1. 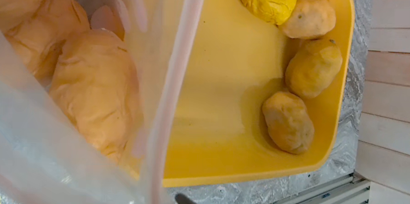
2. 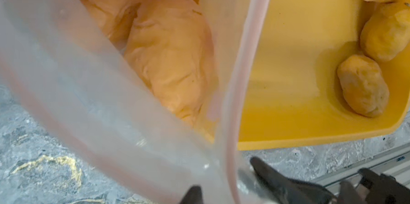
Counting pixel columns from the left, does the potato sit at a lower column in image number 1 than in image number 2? Yes
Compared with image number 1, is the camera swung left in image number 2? Yes
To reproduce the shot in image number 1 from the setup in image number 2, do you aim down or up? Up
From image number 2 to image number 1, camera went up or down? Up
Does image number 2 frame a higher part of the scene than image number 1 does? No
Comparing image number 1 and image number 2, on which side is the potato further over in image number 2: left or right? Right
